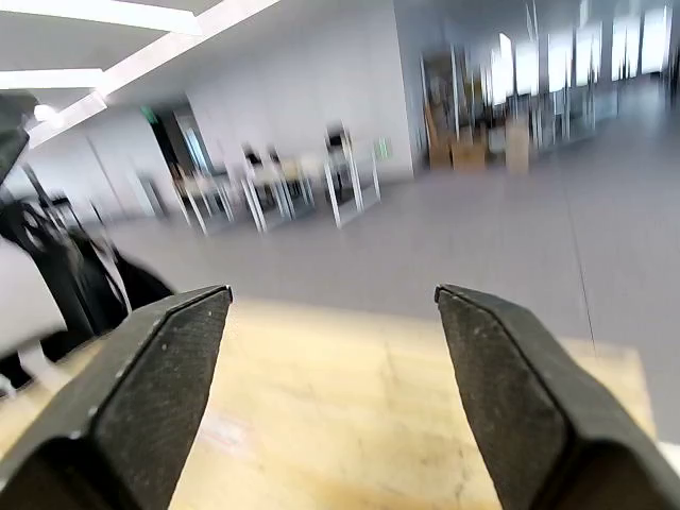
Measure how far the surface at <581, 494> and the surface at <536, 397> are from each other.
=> That's roughly 1.6 cm.
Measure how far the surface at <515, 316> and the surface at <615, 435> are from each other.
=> That's roughly 2.6 cm.
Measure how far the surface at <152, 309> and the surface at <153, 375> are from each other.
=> That's roughly 1.6 cm.
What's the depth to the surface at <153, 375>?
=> The surface at <153, 375> sits about 6.3 cm away.
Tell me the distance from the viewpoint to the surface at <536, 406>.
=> I'd estimate 5.8 cm.
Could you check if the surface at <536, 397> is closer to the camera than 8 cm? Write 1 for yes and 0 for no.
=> 1
